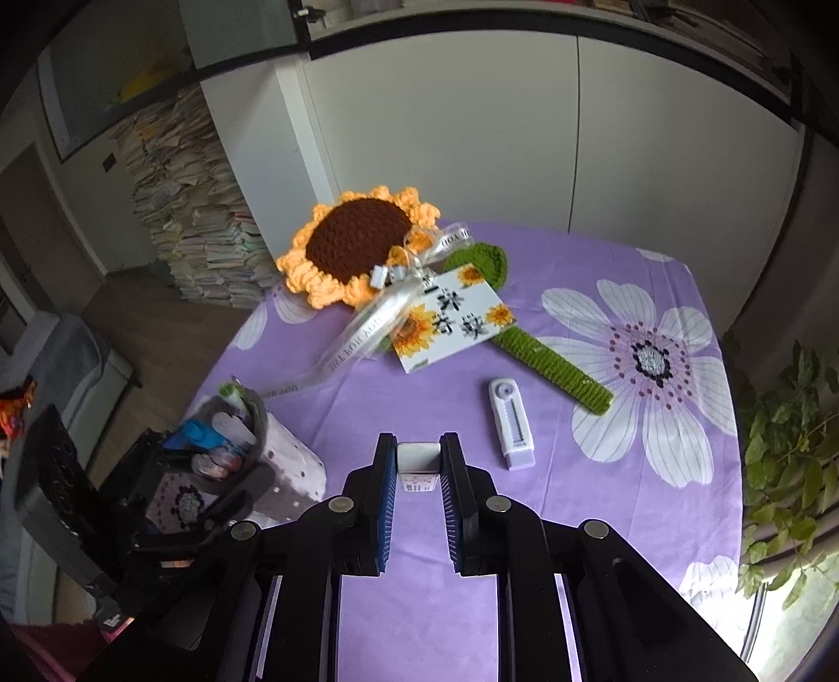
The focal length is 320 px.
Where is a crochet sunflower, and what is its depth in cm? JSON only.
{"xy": [333, 254], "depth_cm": 33.3}
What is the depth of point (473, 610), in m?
0.166
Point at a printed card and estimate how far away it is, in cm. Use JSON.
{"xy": [459, 311], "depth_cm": 29.1}
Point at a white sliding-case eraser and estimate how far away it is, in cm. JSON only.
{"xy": [505, 398], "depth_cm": 24.7}
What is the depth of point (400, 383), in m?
0.289
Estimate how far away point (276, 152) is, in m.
0.545
